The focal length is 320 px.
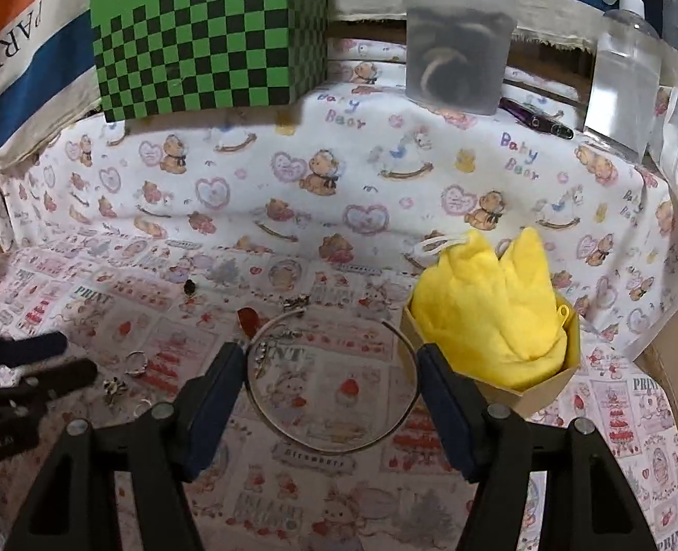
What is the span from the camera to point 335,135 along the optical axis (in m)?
0.21

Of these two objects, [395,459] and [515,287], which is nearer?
[395,459]

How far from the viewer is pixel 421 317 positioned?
0.20m

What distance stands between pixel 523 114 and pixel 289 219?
0.719ft

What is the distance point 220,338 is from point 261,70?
7.27 inches

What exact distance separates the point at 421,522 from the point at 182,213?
0.998 ft

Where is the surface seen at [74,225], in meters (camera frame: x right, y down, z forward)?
(-0.357, -0.064, 0.314)

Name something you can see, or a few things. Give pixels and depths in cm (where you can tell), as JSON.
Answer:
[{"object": "red charm", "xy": [248, 318], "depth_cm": 22.4}, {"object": "spray bottle", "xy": [625, 51]}, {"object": "tan box", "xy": [548, 387], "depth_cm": 14.1}, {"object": "silver bangle", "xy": [328, 442]}, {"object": "clear plastic tub", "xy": [457, 51]}, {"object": "green checkered box", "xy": [209, 31], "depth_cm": 14.6}]

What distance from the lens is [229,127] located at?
214 millimetres

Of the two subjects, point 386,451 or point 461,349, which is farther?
point 461,349

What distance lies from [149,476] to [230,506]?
0.11 m

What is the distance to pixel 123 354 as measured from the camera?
188 mm

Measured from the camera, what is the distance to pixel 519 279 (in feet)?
0.68

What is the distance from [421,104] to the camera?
19.6 cm

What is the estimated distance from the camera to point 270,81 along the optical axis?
0.560ft

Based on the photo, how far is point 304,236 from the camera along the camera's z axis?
0.897 ft

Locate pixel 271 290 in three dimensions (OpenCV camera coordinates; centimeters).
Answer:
(-5.5, 1.2, 25.3)

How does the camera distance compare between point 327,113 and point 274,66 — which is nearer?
point 274,66
